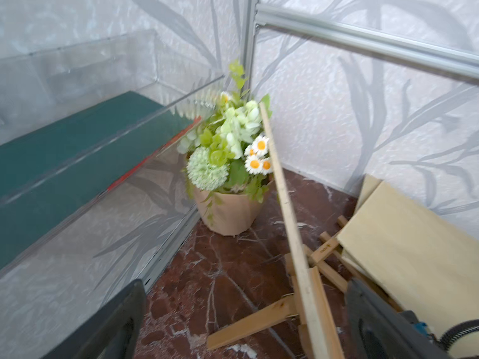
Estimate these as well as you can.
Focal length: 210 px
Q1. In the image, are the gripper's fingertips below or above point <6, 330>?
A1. above

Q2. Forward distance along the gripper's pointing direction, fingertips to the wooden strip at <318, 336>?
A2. 14 mm

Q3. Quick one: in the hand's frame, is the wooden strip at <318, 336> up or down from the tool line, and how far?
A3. 65 mm down

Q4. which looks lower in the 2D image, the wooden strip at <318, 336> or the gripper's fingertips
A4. the wooden strip at <318, 336>

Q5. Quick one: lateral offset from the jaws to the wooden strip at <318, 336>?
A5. 48 mm right

